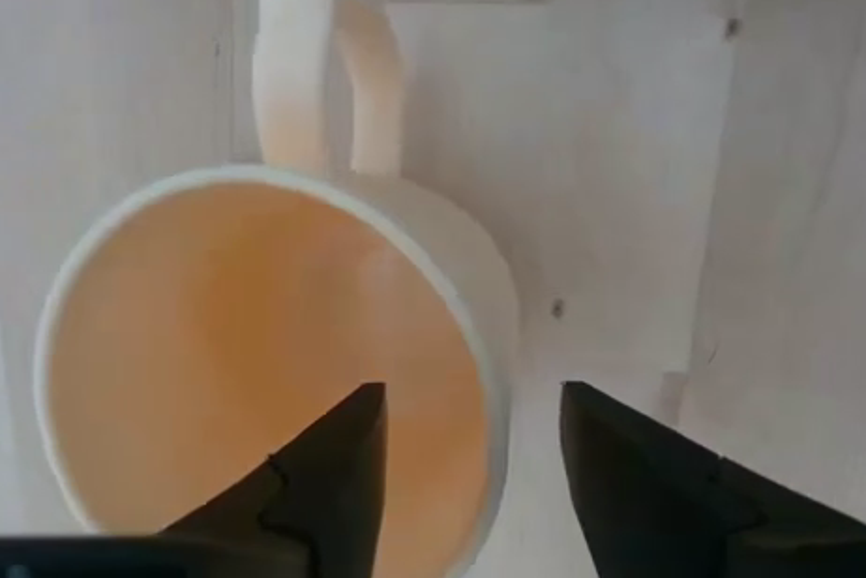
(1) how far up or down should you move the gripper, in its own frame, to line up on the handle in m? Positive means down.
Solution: -0.068
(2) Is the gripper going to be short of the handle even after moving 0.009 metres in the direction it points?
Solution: yes
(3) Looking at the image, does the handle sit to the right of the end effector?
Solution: no
